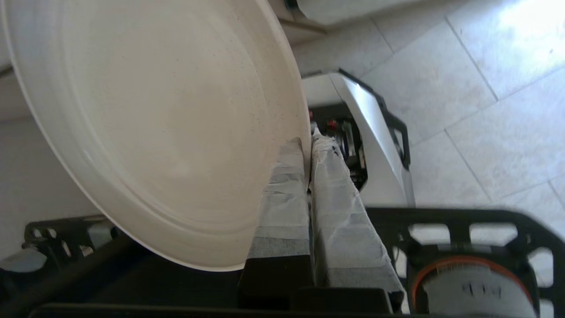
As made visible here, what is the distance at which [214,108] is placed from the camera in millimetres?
191

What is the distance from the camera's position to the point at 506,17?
0.852 m

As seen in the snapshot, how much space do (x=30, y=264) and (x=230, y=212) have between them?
0.502 metres

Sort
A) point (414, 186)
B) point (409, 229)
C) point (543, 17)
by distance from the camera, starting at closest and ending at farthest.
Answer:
1. point (409, 229)
2. point (543, 17)
3. point (414, 186)

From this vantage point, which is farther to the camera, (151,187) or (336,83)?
(336,83)

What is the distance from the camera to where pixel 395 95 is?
1.039 m

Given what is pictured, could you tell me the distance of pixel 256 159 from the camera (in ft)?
0.616

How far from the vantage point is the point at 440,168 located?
107.6cm

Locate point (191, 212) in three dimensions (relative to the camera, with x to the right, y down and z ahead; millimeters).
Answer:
(-73, 40, 217)

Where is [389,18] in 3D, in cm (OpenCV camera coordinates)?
(35.3, -48.1, 95.9)

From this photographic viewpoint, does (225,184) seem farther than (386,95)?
No

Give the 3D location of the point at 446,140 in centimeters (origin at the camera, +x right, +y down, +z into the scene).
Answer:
(59.0, -7.2, 103.1)

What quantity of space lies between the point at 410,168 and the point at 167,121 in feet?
3.548

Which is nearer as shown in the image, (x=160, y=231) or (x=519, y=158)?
(x=160, y=231)

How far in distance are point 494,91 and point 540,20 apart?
0.712 feet

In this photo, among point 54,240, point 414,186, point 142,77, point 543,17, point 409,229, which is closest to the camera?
point 142,77

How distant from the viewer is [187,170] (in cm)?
21.6

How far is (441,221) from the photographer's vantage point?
255mm

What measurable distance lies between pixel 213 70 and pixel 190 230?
0.389 feet

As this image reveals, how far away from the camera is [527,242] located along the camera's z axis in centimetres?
23.3

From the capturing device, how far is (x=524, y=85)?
890 millimetres

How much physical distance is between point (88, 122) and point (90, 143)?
0.015m

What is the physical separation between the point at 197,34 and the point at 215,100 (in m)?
0.041
